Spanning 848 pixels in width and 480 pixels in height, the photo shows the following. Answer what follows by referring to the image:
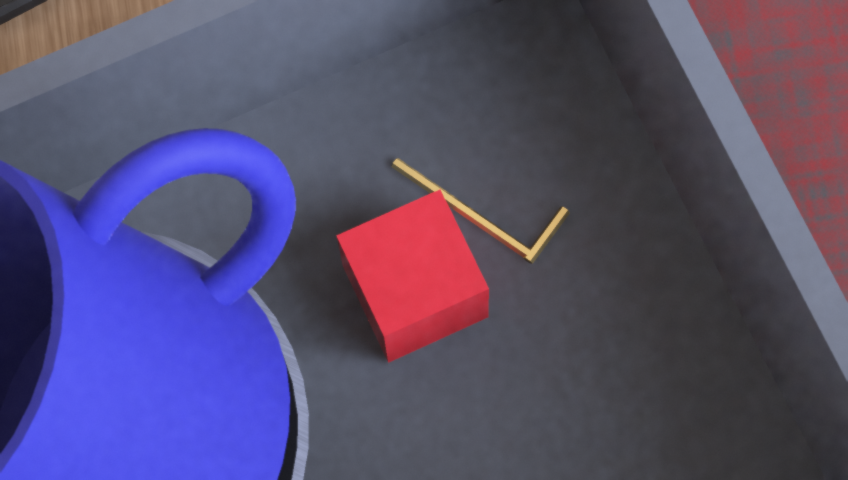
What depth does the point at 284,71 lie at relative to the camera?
630 millimetres

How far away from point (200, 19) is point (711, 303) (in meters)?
0.162

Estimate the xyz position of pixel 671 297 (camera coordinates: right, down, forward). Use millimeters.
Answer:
(68, 16, 628)

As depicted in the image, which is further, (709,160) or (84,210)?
(709,160)

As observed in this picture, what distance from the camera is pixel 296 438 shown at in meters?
0.599

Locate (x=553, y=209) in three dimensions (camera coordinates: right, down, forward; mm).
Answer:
(36, -8, 636)

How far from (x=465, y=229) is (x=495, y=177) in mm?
17

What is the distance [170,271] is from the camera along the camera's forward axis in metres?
0.522

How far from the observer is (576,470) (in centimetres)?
61.6

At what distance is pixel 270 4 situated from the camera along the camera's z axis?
584mm

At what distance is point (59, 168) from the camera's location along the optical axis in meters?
0.623

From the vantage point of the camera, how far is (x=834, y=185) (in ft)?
2.106

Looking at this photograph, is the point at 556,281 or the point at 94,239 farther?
the point at 556,281

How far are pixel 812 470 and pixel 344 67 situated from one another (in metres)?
0.171

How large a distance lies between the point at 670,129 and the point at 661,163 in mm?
28

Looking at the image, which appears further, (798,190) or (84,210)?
(798,190)

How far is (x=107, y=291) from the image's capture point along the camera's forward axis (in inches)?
19.31
